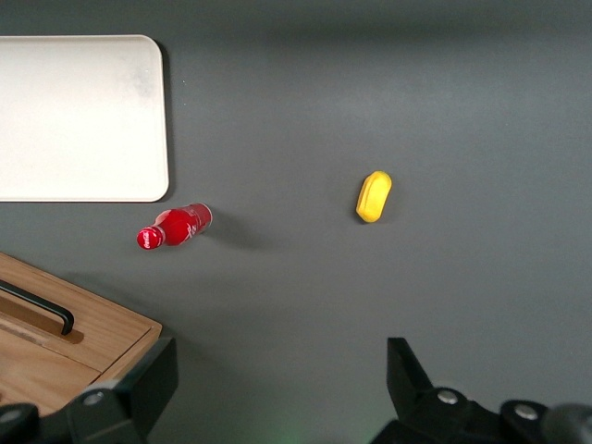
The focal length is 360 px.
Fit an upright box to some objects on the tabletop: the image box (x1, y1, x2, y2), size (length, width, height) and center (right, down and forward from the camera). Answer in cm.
1. red soda bottle: [137, 204, 212, 250]; [5.5, 4.3, 17.3]; [-16.6, 0.0, 52.7] cm

